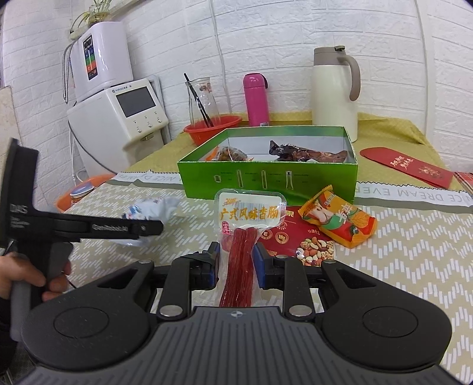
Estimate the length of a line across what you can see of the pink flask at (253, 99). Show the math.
Physical span ≈ 6.3 cm
Edges: (245, 100), (267, 99)
Apparent span = √((267 - 245)² + (100 - 99)²) = 22 px
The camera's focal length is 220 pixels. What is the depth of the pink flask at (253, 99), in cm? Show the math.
Depth = focal length · physical span / apparent span = 220 · 6.3 / 22 = 63.0 cm
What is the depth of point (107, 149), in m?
0.753
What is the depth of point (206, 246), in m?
0.272
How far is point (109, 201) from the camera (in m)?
0.433
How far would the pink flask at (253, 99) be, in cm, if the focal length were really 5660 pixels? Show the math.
Depth = focal length · physical span / apparent span = 5660 · 6.3 / 22 = 1620.8 cm
